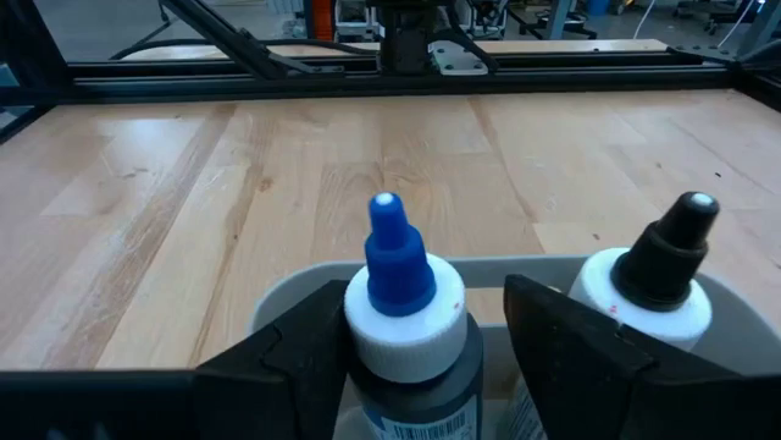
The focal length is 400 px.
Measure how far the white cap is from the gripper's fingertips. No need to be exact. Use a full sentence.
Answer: The distance from the fingertips to the white cap is 3 cm.
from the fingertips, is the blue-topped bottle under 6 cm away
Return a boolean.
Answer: True
